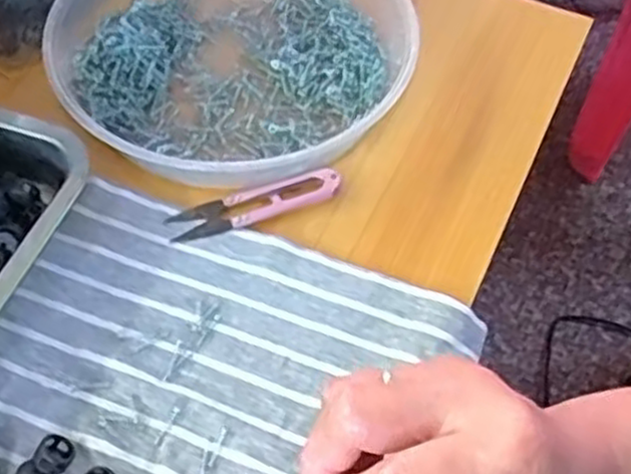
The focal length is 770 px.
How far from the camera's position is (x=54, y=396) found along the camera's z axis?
0.382m

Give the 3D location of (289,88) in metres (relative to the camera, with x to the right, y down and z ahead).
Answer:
(-0.017, -0.095, 0.497)

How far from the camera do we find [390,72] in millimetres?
497

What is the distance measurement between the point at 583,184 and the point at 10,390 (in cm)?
95.3

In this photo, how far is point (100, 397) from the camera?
38.3cm

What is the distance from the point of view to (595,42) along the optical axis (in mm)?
1346

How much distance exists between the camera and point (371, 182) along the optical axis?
46.7cm

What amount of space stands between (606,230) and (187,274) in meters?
0.834

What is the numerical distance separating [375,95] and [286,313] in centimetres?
16.1

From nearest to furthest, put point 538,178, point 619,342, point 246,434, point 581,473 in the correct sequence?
point 581,473 → point 246,434 → point 619,342 → point 538,178

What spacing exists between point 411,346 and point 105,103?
0.783 feet

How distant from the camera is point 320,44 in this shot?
20.39 inches

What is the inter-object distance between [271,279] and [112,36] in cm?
19.9

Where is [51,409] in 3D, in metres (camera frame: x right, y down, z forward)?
(-0.131, 0.085, 0.379)

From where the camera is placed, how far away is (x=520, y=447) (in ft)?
0.834

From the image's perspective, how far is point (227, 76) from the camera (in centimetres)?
50.2

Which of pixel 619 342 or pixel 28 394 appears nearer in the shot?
pixel 28 394

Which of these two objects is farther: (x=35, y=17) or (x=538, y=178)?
(x=538, y=178)

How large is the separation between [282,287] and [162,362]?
0.076 metres

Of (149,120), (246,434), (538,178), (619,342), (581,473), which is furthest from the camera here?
(538,178)

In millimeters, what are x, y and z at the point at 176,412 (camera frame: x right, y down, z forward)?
(-69, 86, 378)

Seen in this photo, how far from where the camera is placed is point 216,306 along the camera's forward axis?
0.413 m

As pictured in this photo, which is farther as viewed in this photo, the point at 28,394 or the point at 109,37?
the point at 109,37
